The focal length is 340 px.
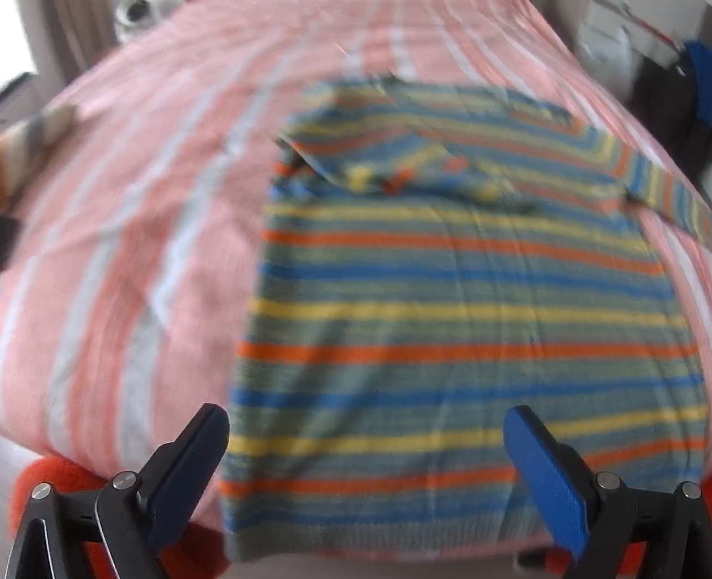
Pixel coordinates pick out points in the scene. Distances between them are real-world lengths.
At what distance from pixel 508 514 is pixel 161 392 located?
0.225m

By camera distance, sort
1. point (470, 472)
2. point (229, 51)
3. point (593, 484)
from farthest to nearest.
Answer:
point (229, 51) → point (470, 472) → point (593, 484)

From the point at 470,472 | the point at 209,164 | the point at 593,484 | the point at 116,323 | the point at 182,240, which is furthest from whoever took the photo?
the point at 209,164

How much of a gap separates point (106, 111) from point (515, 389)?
2.360ft

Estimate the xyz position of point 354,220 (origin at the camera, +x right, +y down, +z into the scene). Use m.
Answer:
(-0.001, -0.052, 0.255)

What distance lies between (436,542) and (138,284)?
27.1 centimetres

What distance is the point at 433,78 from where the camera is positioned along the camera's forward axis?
44.0cm

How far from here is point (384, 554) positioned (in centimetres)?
13.8

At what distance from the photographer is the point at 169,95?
1.379 ft

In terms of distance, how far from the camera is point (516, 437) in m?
0.094

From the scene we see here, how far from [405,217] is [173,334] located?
19.1 cm

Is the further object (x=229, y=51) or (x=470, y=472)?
(x=229, y=51)

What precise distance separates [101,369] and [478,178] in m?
0.347

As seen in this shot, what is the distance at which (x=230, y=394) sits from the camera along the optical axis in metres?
0.187

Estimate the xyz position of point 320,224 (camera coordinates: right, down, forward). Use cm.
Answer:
(-2.7, -4.9, 25.4)

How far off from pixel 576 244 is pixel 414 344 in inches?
6.91

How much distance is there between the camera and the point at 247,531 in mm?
142

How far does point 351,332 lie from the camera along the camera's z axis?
20.7cm

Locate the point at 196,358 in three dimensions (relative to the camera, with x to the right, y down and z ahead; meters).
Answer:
(-0.103, 0.043, 0.200)

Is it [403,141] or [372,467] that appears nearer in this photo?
[372,467]

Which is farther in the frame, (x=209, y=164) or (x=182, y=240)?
(x=209, y=164)

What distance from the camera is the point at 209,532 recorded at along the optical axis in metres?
0.146

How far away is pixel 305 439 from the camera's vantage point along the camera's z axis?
17.2 centimetres
